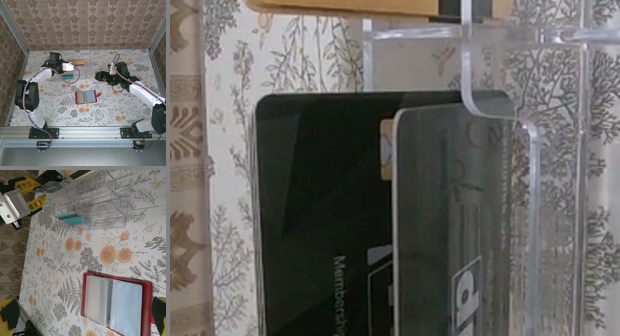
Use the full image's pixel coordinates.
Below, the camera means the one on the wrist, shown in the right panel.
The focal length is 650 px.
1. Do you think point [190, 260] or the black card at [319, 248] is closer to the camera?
The black card at [319, 248], by the look of it.
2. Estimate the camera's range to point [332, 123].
11.2 cm, roughly.
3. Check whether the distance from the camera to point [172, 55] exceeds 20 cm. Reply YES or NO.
YES
